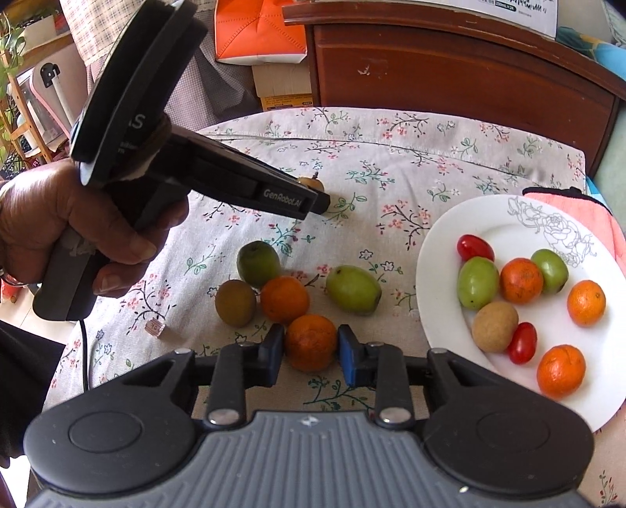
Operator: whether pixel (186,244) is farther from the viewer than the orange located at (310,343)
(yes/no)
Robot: yes
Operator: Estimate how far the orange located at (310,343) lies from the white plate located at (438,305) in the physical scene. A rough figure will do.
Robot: 8 centimeters
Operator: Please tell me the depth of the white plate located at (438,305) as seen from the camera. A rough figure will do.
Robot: 16 centimeters
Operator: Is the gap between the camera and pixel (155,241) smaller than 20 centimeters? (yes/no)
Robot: yes
